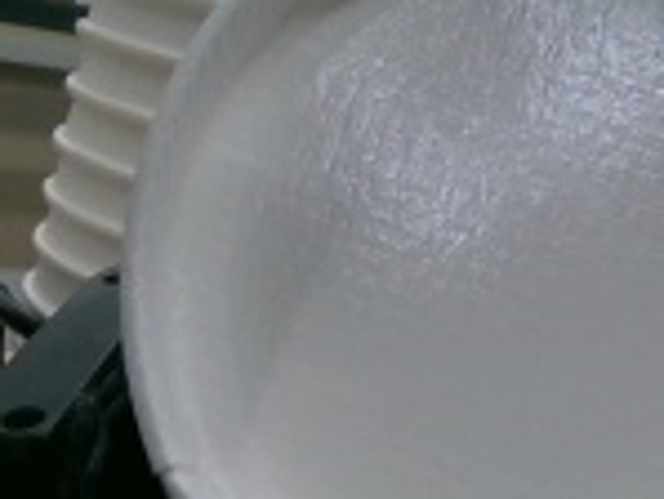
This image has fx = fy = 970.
The estimated depth of the surface at [630, 207] from the camera is 83mm.
The estimated depth of the surface at [621, 470] from the camera is 76mm.
The estimated depth of the surface at [6, 443] from the camera is 73mm.
The estimated depth of the surface at [487, 37] from the camera is 87mm.
The estimated depth of the surface at [309, 394] from the camera is 80mm.
The estimated depth of the surface at [492, 443] from the camera is 78mm.
